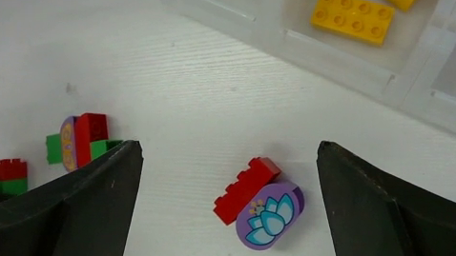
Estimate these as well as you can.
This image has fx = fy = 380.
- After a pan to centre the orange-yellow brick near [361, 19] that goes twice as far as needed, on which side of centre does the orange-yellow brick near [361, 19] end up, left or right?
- Left.
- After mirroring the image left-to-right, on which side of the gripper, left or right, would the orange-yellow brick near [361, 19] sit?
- Left.
